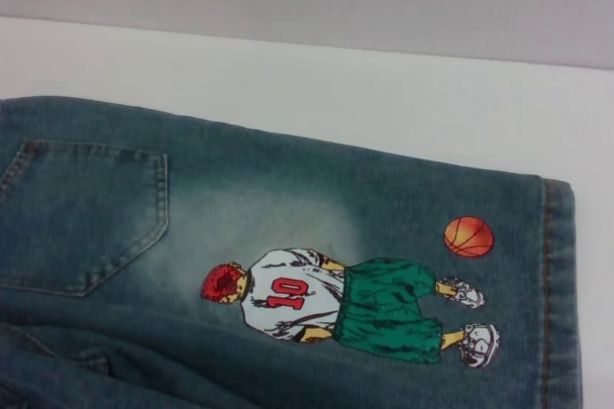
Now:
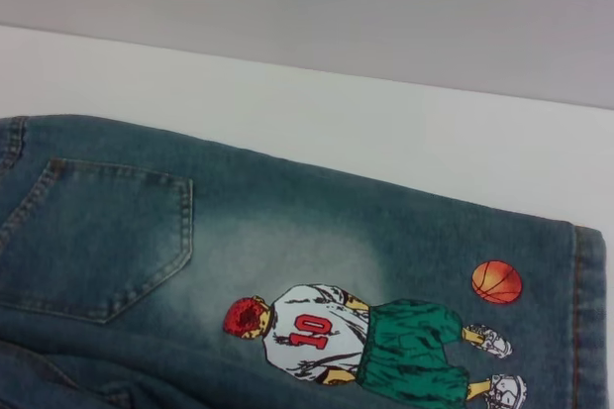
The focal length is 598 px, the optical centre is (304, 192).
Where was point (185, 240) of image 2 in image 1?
[161, 212]
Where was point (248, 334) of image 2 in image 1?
[225, 299]
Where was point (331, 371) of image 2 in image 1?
[308, 330]
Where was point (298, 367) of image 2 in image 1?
[276, 328]
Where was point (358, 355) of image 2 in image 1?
[335, 313]
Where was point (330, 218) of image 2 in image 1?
[304, 184]
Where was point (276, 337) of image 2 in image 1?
[254, 300]
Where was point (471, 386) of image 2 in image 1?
[445, 336]
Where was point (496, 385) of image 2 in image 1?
[470, 334]
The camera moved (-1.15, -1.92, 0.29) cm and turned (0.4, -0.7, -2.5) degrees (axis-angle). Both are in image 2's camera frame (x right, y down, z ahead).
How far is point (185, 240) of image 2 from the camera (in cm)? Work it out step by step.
Match in image 1: (161, 212)
Lens distortion: small
Without the rotation = (161, 212) rotated by (-0.4, 0.7, 2.5) degrees = (168, 210)
Shift in y = 210 - 240 = -30 px
Pixels from centre = 210 - 192 = 18 px
Depth = (focal length × move down - pixels from centre × move ahead) / shift = (598 × (-1.92) - 18 × 0.29) / (-30) = (-1148.16 - 5.22) / (-30) = -1153.38 / (-30) = 38.4 cm
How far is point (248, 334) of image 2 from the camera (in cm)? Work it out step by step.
Match in image 1: (225, 299)
Lens distortion: small
Without the rotation = (225, 299) rotated by (-0.4, 0.7, 2.5) degrees = (228, 300)
Shift in y = 300 - 334 = -34 px
Pixels from centre = 300 - 192 = 108 px
Depth = (focal length × move down - pixels from centre × move ahead) / shift = (598 × (-1.92) - 108 × 0.29) / (-34) = (-1148.16 - 31.32) / (-34) = -1179.48 / (-34) = 34.7 cm
